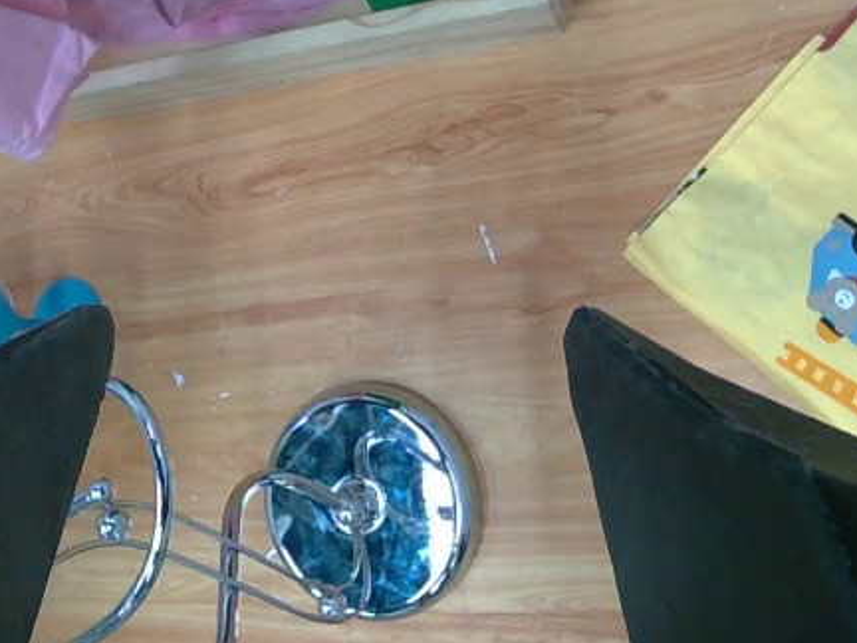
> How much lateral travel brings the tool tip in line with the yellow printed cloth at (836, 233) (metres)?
0.254 m right.
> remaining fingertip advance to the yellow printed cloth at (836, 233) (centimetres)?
17.9 cm.
